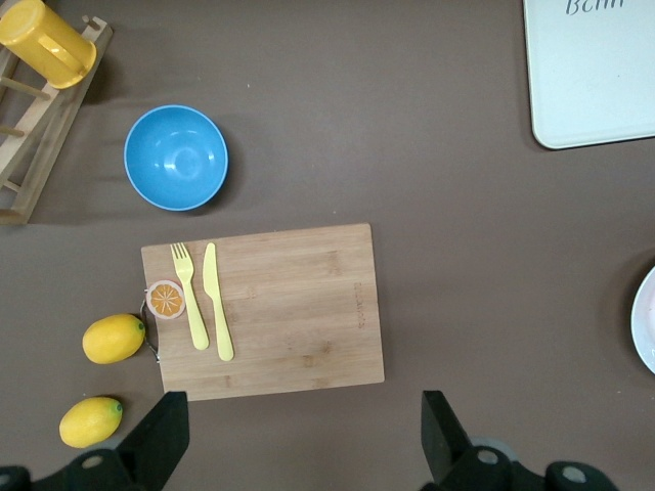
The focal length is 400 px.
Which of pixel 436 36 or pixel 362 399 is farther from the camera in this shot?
pixel 362 399

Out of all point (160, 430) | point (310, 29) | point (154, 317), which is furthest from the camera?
point (154, 317)

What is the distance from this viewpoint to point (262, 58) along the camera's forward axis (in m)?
0.55

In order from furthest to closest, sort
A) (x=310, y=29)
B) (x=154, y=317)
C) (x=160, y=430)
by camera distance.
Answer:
(x=154, y=317) → (x=310, y=29) → (x=160, y=430)

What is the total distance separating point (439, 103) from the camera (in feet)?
1.84

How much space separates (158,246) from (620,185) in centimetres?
67.6

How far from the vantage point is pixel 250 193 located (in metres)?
0.57

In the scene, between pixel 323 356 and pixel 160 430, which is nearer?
pixel 160 430

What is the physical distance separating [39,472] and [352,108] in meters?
0.73

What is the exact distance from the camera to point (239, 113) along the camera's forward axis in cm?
56.0

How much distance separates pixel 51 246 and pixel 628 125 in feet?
2.80

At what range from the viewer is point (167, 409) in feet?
0.44

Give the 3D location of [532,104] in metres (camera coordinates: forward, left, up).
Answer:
(0.559, -0.287, 0.206)

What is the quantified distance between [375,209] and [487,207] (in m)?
0.16

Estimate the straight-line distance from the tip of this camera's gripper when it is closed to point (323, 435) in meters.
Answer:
0.50

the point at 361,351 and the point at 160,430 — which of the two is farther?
the point at 361,351

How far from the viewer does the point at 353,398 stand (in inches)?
23.77

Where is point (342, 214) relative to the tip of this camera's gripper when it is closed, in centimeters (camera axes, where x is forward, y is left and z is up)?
(41.1, -2.7, 11.4)

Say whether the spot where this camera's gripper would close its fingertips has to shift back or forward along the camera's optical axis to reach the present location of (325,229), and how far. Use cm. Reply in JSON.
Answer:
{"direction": "forward", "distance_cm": 40.1}

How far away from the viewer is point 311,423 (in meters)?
0.61

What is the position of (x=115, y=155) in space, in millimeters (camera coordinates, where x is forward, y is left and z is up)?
(564, 309, 135)

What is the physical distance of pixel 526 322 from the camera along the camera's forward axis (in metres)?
0.59

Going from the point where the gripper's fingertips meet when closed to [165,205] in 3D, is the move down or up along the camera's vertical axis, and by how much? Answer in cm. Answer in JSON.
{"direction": "up", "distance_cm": 12.2}

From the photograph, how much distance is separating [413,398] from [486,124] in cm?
42.0

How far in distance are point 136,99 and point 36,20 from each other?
0.14 metres

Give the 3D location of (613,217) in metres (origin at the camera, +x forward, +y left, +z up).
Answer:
(0.578, -0.416, 0.048)

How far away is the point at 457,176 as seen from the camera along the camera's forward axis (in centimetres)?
57.1
